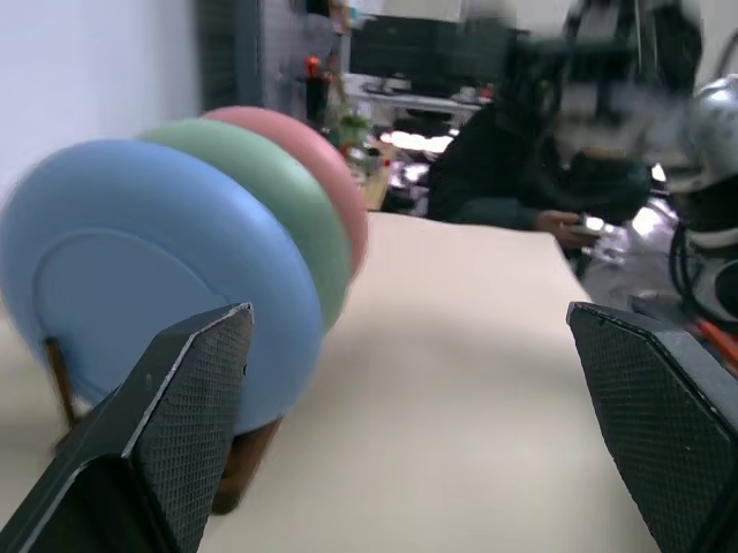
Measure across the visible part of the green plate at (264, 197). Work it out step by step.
Physical size ≈ 14.4 cm
Endpoints: (190, 119), (347, 283)
Apparent size = √((347 - 190)² + (283 - 119)²) = 227 px
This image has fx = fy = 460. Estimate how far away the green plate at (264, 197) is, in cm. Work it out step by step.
Depth = focal length · physical size / apparent size = 460 · 14.4 / 227 = 29.2 cm
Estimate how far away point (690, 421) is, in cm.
6.4
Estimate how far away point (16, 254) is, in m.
0.230
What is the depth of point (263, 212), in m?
0.223
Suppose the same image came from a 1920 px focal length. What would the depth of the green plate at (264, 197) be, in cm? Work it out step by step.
Depth = focal length · physical size / apparent size = 1920 · 14.4 / 227 = 121.8 cm
